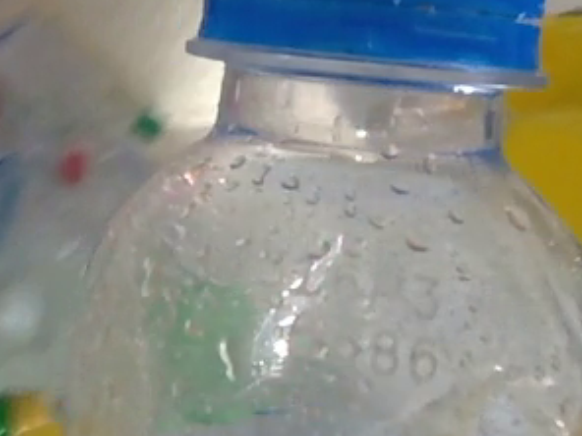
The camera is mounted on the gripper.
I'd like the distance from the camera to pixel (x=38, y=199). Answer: Maybe 42.5 cm.
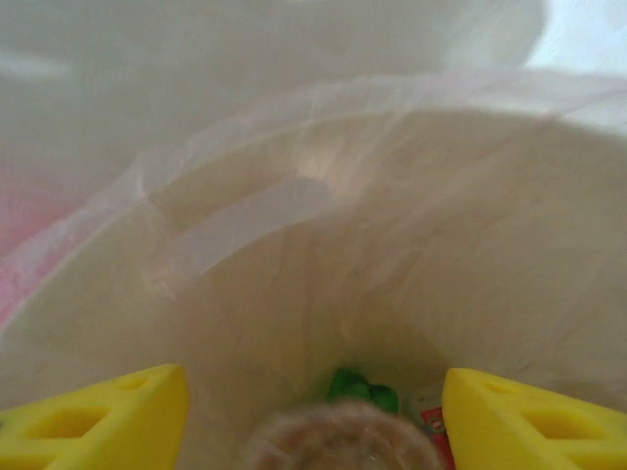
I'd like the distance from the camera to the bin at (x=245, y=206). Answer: Maybe 18.7 cm.
